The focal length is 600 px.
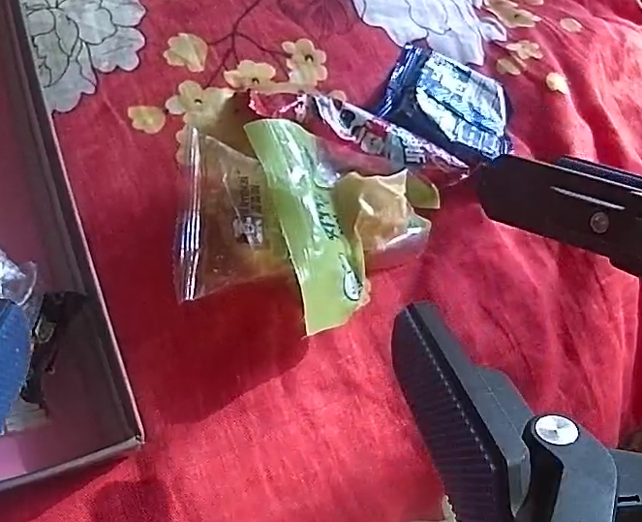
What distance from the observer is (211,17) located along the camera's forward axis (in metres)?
0.265

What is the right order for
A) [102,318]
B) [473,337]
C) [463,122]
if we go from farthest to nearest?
[463,122] > [473,337] > [102,318]

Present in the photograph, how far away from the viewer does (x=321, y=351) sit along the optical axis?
222mm

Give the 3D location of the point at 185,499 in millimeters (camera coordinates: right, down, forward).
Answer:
(-41, 80, 183)

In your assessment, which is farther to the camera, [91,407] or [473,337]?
[473,337]

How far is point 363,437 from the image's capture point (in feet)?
0.694

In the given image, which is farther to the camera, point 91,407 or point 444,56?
point 444,56

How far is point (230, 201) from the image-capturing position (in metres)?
0.203

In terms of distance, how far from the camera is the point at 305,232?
201mm

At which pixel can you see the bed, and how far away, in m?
(326, 418), 0.210 m

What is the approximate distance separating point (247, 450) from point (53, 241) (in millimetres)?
102

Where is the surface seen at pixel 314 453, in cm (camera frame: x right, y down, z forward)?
(-0.1, 6.8, 20.3)

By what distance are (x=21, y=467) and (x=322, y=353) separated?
0.114 m

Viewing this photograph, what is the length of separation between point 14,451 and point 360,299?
131 mm

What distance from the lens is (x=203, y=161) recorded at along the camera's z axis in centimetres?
20.9

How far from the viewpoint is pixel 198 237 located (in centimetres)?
19.9

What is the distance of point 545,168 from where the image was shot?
15.5 centimetres

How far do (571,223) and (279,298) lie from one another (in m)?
0.114
